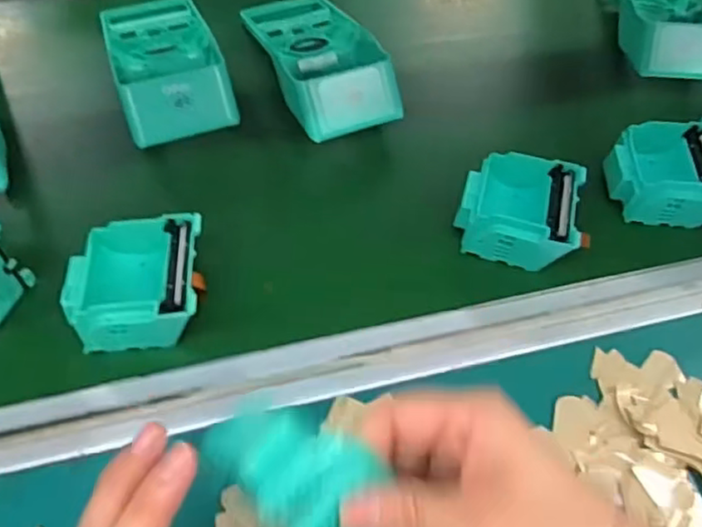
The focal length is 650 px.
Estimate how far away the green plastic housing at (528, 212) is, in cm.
46.8
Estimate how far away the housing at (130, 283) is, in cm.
40.9
